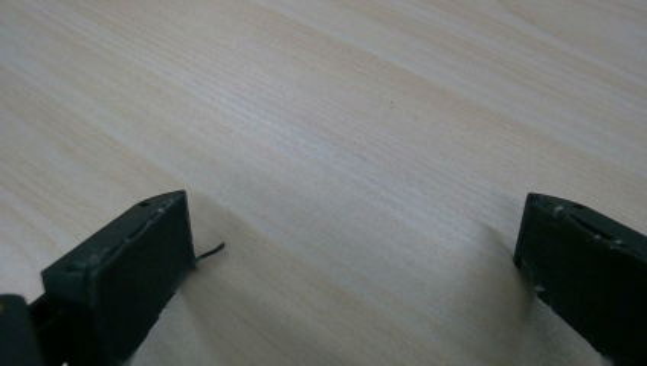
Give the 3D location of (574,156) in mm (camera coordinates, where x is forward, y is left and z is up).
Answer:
(110, -84, 9)

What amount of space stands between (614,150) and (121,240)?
146 millimetres

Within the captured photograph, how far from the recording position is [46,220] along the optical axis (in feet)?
0.33

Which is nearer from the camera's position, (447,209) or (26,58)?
(447,209)

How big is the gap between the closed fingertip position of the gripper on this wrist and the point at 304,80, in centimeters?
4.9

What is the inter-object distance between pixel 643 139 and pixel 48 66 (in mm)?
219

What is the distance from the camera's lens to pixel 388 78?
0.12m

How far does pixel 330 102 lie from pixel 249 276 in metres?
0.07

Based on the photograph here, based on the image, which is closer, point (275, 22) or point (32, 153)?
point (32, 153)

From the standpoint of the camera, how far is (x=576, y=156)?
110 mm

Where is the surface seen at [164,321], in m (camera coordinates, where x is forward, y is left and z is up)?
(0.090, 0.043, -0.038)

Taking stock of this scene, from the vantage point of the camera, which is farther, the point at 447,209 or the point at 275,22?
the point at 275,22

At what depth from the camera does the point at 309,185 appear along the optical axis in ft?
0.35

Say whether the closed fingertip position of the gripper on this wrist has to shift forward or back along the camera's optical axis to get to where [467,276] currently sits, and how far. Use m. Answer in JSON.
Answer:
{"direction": "back", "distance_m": 0.018}

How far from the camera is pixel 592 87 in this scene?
12.2 cm

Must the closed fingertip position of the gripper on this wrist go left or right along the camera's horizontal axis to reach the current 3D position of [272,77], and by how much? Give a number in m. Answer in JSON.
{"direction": "left", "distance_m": 0.028}

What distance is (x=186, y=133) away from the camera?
0.376 feet

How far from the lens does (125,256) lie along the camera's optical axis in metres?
0.06

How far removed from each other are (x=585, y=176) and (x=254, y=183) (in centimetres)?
10.7

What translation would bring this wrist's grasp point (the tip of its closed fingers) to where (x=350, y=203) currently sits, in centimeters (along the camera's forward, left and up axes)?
(-0.9, 0.0, 0.0)

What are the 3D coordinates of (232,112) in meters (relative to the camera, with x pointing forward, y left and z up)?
(0.118, 0.032, 0.025)

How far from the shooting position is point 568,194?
10.5cm

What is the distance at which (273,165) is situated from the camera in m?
0.11

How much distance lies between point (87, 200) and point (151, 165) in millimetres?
22

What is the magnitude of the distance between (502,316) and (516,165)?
0.05m
